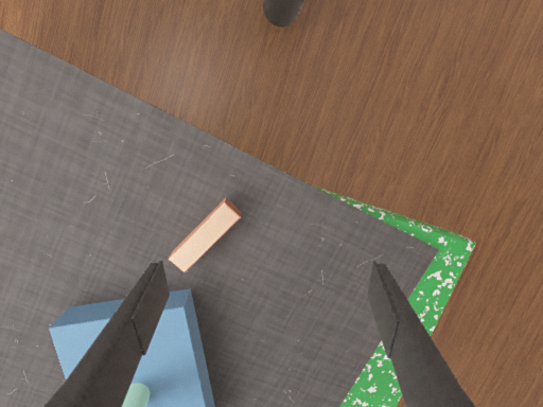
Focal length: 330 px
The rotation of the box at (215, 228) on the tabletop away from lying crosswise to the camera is 45 degrees.
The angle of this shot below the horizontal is 76 degrees.
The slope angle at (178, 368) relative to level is 0 degrees.
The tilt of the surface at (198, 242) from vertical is 90 degrees.
